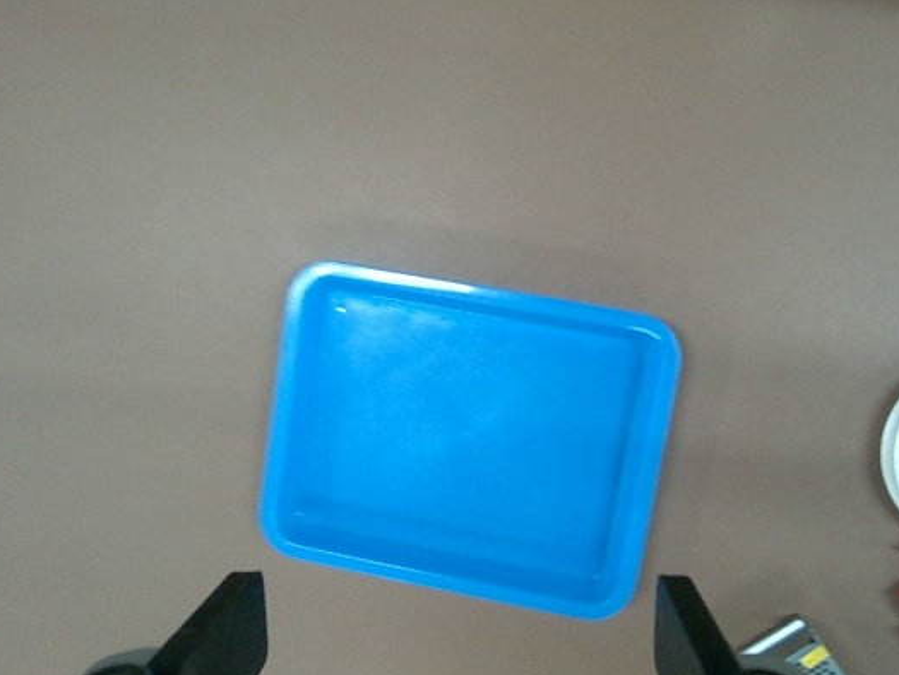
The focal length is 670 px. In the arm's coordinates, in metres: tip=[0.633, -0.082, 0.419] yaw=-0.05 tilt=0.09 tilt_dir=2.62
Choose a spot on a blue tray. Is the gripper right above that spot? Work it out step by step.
Blue tray: pixel (468, 437)
Where the gripper would land: (529, 407)
Offset right in the image ≈ -0.056 m
Offset up in the image ≈ -0.026 m
Image right, in the arm's axes = (cos(yaw), sin(yaw)) = (cos(-0.05), sin(-0.05)) = (0.999, -0.050)
Image up, in the arm's axes = (-sin(yaw), cos(yaw)) = (0.050, 0.999)
Move = offset right × image right + offset up × image up = -0.056 × (0.999, -0.050) + (-0.026) × (0.050, 0.999) = (-0.057, -0.023) m
New position = tip + move = (0.633, -0.082) + (-0.057, -0.023) = (0.576, -0.105) m
Length of the move = √((-0.057)² + (-0.023)²) = 0.061 m
Lined up (within 0.02 m)? 0.061 ≥ 0.02, so no
